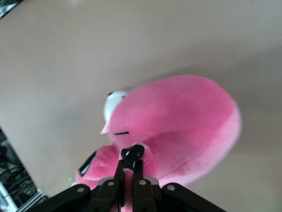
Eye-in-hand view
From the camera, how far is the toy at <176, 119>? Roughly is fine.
I'd estimate 227 mm.
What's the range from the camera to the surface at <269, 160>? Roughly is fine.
Close to 481 mm.
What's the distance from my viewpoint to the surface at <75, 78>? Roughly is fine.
It's roughly 708 mm from the lens.
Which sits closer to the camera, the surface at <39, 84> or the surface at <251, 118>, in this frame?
The surface at <251, 118> is closer.
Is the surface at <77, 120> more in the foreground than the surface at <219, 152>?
no
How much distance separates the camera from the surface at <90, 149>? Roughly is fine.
About 862 mm.
